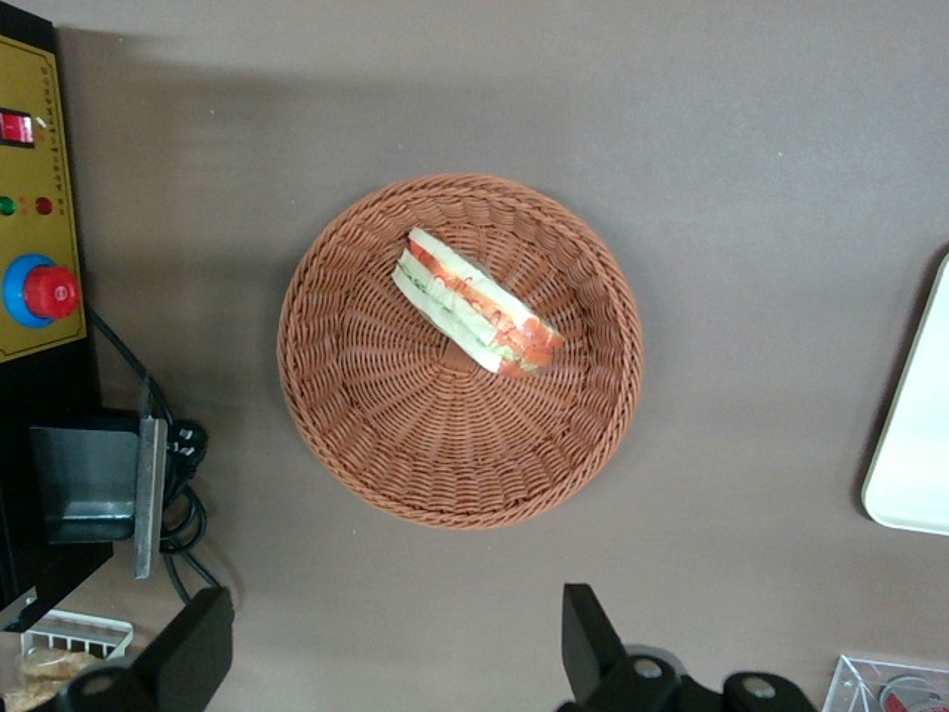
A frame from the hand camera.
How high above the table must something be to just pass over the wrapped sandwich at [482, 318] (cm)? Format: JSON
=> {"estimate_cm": 10.8}
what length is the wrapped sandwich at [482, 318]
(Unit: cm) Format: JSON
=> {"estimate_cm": 13.8}
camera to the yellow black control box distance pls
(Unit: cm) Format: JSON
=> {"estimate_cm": 44.8}
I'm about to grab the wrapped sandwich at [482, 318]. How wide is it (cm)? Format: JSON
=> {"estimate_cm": 5.1}
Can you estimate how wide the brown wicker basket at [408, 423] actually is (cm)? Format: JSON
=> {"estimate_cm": 29.2}
